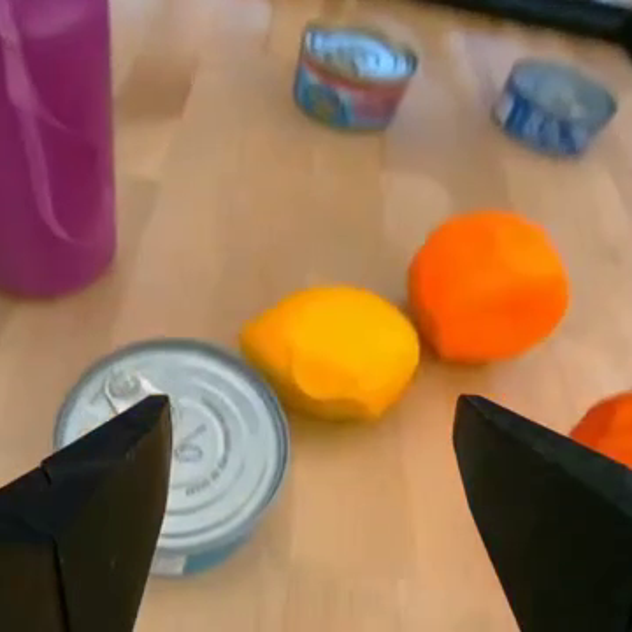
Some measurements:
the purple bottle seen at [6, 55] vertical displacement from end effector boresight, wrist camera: up by 7.4 centimeters
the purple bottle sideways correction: left by 8.9 centimeters
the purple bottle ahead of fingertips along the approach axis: 10.0 centimeters
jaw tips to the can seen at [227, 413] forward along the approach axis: 9.9 centimeters
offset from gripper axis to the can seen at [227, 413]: left by 2.1 centimeters, down by 5.3 centimeters
